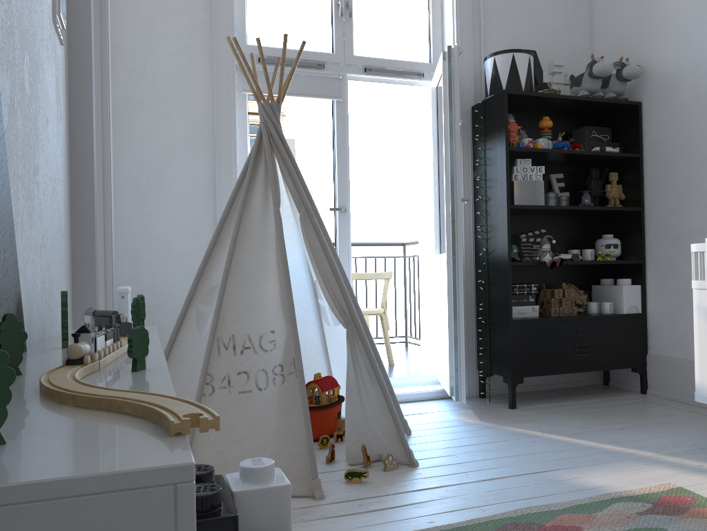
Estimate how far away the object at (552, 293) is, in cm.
358.5
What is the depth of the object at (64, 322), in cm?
87.3
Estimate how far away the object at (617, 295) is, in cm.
361.1
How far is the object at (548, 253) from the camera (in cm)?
329.2
